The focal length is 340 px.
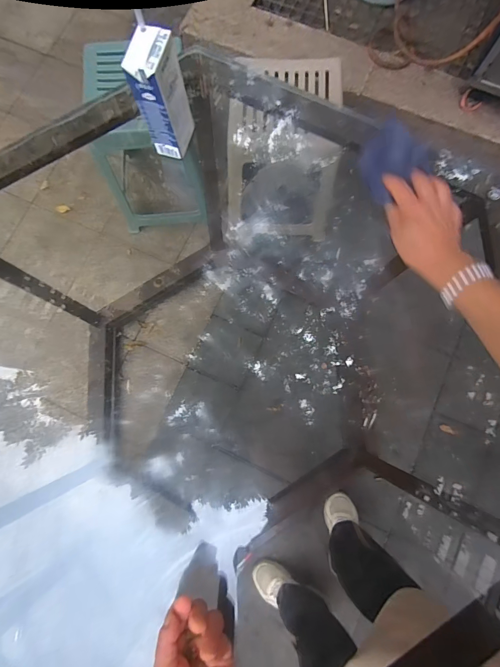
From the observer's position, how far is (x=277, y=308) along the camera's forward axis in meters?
1.211

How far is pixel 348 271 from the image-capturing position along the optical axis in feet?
3.922

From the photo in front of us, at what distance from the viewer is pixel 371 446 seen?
1.117m

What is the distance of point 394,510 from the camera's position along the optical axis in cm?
121.7

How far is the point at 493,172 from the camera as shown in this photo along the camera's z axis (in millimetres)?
1231

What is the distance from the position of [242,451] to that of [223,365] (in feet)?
1.032

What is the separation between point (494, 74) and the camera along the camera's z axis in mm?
1013

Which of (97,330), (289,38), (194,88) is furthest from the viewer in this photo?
(289,38)

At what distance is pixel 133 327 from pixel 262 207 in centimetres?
60.6

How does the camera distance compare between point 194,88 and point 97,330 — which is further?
point 194,88

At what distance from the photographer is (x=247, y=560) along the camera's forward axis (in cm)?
107.2

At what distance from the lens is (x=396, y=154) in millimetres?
446

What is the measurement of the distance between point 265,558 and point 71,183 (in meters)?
1.511

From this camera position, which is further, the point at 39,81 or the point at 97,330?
the point at 39,81

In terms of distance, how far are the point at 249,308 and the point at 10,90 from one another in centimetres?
131.7

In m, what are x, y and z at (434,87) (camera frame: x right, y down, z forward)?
(0.640, -0.854, 1.196)

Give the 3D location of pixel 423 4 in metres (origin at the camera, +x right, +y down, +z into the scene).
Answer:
(0.629, -1.192, 1.251)

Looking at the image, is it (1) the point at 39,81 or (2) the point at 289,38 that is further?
(1) the point at 39,81

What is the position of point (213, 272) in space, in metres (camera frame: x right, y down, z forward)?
(-0.129, -0.214, 1.219)

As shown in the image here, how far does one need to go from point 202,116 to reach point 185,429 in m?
1.046

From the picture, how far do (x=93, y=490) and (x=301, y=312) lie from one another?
91.7cm

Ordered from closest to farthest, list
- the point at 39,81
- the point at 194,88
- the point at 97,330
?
the point at 97,330, the point at 194,88, the point at 39,81

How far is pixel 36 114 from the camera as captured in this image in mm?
1453
